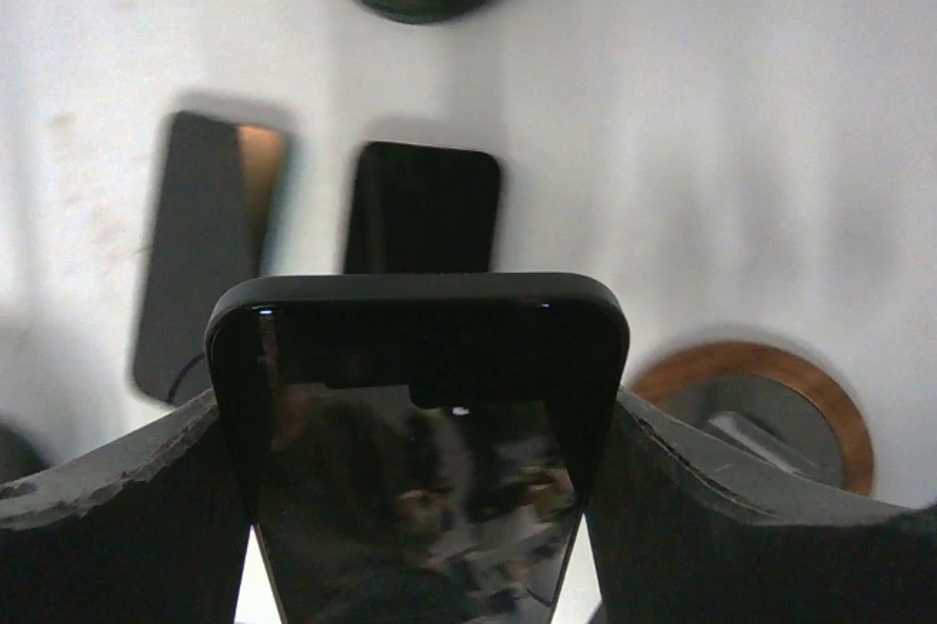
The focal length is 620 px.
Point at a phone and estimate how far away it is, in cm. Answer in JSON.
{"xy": [414, 387], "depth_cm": 10.5}
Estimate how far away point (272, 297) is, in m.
0.099
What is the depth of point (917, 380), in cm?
21.7
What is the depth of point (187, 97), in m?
0.298
